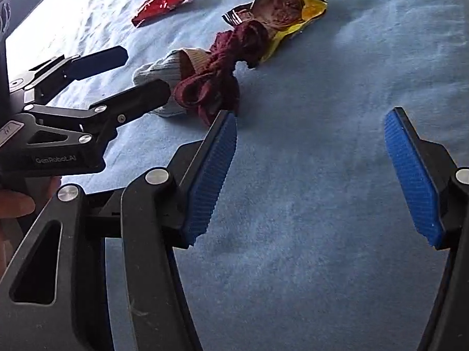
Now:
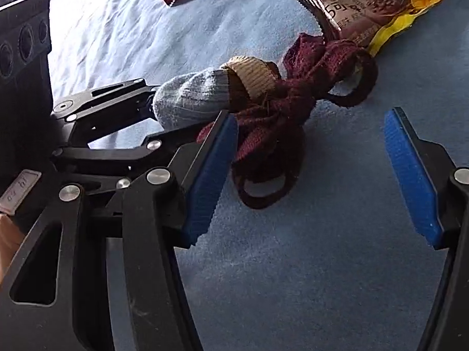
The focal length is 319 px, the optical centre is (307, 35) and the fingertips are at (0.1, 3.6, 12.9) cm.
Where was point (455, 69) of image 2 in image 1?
[325, 55]
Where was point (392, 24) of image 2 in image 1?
[287, 29]
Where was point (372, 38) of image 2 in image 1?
[272, 37]
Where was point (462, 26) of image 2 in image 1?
[336, 31]
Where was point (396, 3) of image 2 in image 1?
[292, 18]
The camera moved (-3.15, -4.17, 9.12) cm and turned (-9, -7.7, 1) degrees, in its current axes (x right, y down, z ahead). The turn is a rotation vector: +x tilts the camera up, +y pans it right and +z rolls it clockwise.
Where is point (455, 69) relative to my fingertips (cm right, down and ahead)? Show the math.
Match in image 1: (325, 55)
Lens distortion: too large to triangulate
Depth by eye ≈ 15.6 cm
Right of the camera ≈ 7.9 cm
Down from the camera ≈ 1.8 cm
From the fingertips = (right, down, depth) − fingertips = (7.9, 1.8, 15.6) − (0.1, 3.6, 12.9) = (7.8, -1.8, 2.7) cm
Between the fingers? no
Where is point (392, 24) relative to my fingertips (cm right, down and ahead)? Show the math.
Match in image 1: (287, 29)
Lens distortion: small
With the camera's turn undone = (287, 29) rotated by (9, 7.7, -1) degrees = (329, -22)
Shift in x = 329 − 392 = -63 px
Pixels from centre = 329 − 307 = 22 px
Depth = (focal length × move right − pixels from centre × move ahead) / shift = (319 × (-3.15) − 22 × 9.12) / (-63) = (-1004.85 − 200.64) / (-63) = -1205.49 / (-63) = 19.1 cm
Right of the camera = (x − centre x) × depth / focal length = (392 − 307) × 19.1 / 319 = 5.1 cm
Down from the camera = (y − centre y) × depth / focal length = (24 − 35) × 19.1 / 319 = -0.7 cm
From the fingertips = (right, down, depth) − fingertips = (5.1, -0.7, 19.1) − (0.1, 3.6, 12.9) = (5.0, -4.3, 6.2) cm
Between the fingers? no
